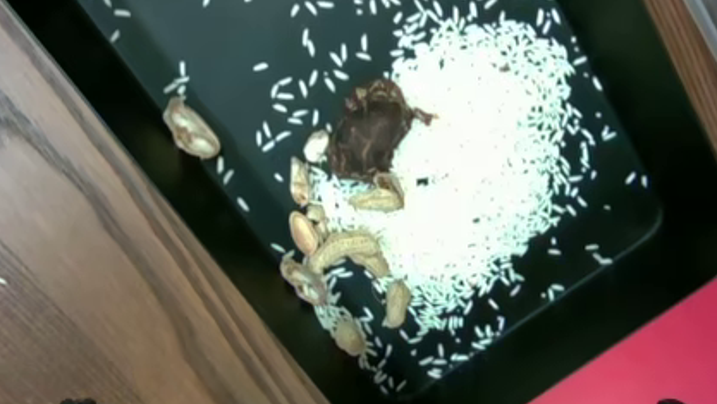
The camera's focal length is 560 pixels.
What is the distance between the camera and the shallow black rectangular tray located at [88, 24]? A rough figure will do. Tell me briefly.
It's 228 mm away.
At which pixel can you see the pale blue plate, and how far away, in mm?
I can't find the pale blue plate in this picture.
